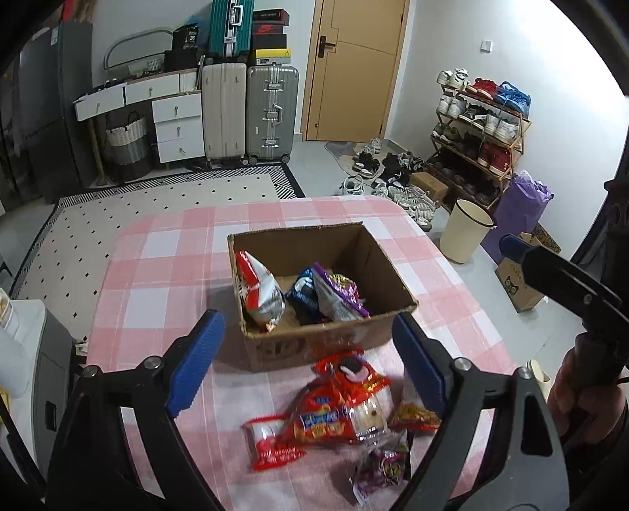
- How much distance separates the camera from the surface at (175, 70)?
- 1062 millimeters
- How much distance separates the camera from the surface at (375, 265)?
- 334 millimeters
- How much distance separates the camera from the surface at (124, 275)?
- 351 millimeters
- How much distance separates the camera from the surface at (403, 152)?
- 2342 millimeters
